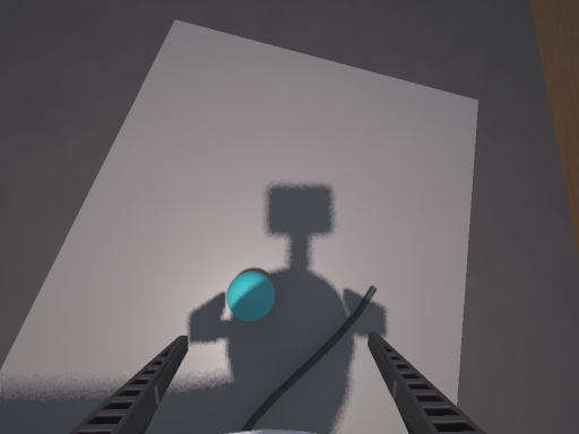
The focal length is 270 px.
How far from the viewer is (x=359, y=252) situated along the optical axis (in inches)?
10.87

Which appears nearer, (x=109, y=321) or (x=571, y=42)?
(x=109, y=321)

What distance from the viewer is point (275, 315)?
25.4 cm

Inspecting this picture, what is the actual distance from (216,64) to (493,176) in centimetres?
35.8

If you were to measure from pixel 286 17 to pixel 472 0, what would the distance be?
276 millimetres

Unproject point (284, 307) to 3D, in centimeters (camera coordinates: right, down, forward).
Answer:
(-0.5, 8.8, 25.7)

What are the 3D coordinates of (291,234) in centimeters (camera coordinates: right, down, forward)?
(0.2, 1.8, 27.6)

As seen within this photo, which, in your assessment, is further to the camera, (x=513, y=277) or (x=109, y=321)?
(x=513, y=277)

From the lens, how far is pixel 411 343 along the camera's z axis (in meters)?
0.256

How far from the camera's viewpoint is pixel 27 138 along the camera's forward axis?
0.937 ft

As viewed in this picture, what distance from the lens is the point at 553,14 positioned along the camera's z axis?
1584 mm

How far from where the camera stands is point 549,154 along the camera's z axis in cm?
32.6

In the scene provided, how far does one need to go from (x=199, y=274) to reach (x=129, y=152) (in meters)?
0.155

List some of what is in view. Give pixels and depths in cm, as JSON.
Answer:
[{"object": "ball", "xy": [250, 295], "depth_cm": 21.7}]

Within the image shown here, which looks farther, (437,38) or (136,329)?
(437,38)

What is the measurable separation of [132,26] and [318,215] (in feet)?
1.091

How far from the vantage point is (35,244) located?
258mm

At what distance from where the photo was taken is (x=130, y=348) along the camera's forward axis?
239mm
